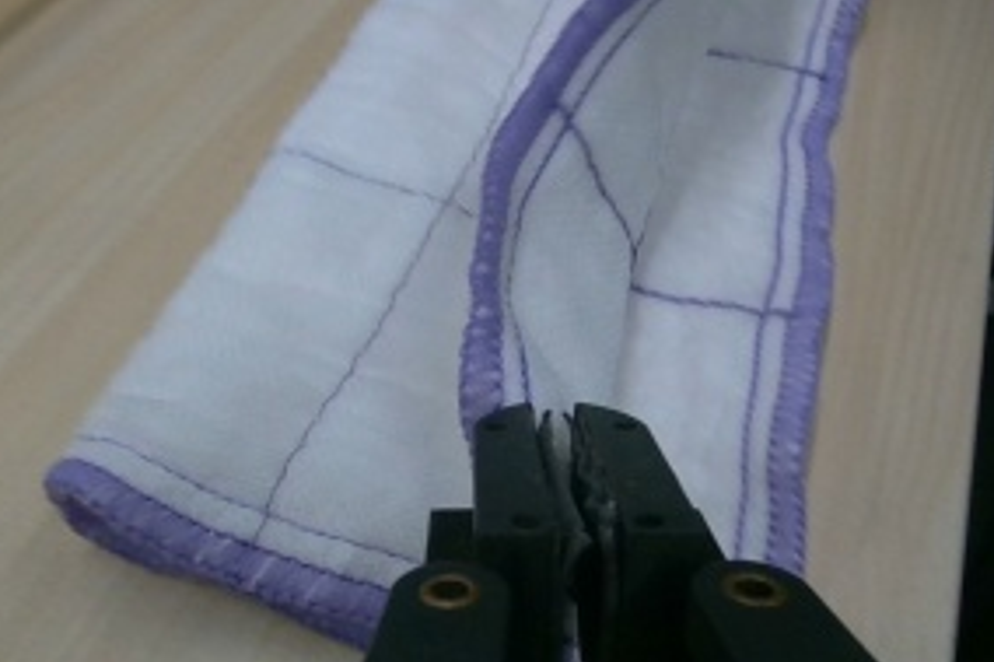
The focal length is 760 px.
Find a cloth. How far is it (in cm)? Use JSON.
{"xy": [526, 229], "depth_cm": 15.8}
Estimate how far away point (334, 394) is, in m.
0.154
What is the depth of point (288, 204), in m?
0.182
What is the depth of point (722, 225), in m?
0.178
